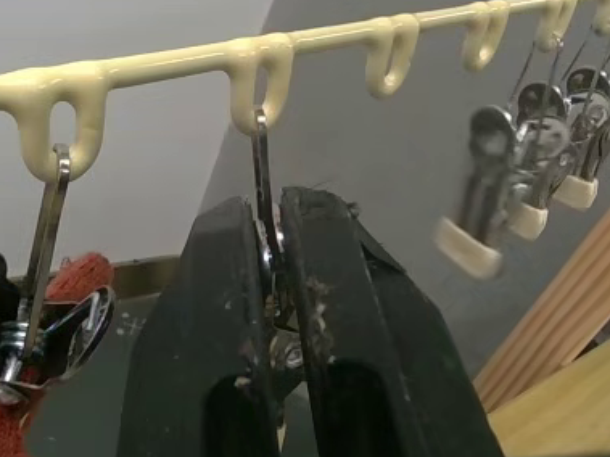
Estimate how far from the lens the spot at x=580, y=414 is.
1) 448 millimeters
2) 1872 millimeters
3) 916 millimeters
1
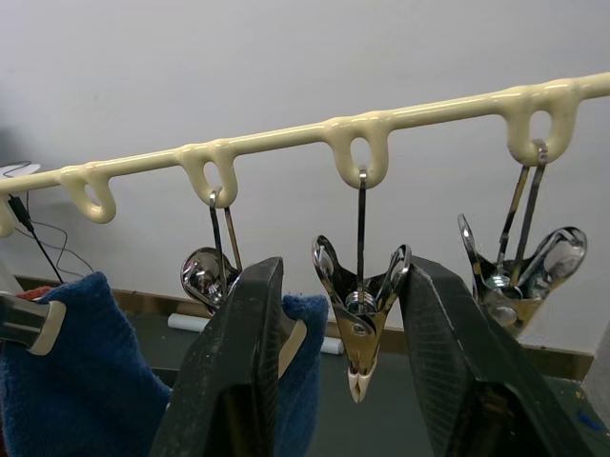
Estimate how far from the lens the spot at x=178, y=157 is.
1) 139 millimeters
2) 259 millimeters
1
